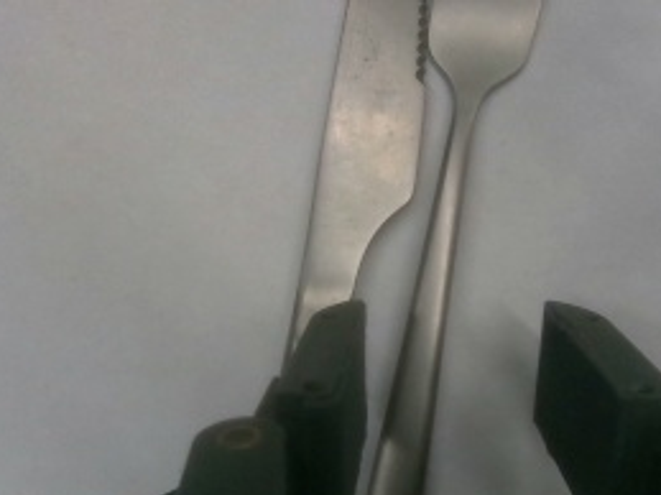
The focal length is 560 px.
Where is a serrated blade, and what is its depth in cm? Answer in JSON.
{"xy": [368, 172], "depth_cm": 12.0}
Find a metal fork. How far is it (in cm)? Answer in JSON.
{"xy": [481, 29], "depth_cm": 12.3}
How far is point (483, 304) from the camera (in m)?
0.118
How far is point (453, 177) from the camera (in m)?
0.119
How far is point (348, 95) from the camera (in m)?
0.122
